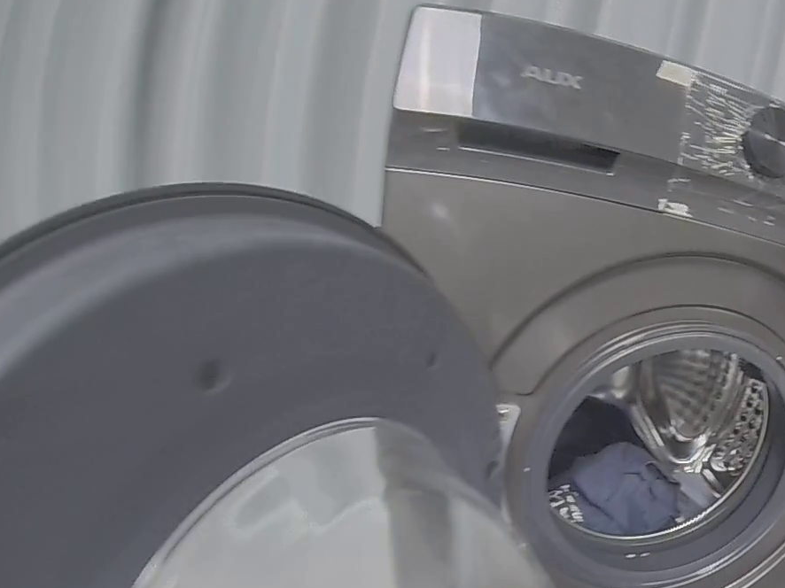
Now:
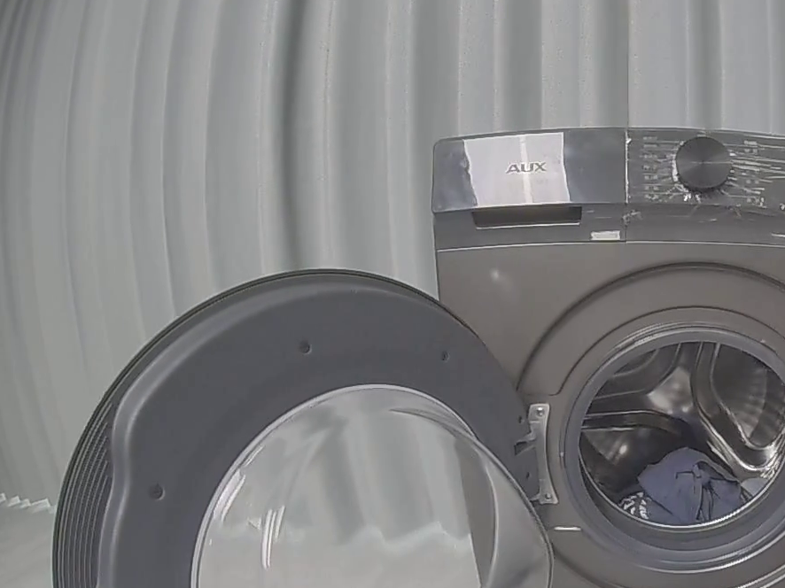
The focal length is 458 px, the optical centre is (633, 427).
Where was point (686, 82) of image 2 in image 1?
[671, 29]
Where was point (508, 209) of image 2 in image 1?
[519, 131]
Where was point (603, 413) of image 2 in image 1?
hidden
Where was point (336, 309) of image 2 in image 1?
[282, 280]
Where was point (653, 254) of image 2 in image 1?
[692, 238]
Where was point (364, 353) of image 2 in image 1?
[324, 369]
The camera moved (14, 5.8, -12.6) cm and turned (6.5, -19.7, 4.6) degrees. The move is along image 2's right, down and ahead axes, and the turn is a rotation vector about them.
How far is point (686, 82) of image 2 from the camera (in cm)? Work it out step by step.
Match in image 1: (671, 29)
Lens distortion: too large to triangulate
Estimated depth ≈ 83.1 cm
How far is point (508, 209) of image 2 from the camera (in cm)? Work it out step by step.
Match in image 1: (519, 131)
Lens distortion: too large to triangulate
Estimated depth ≈ 45.1 cm
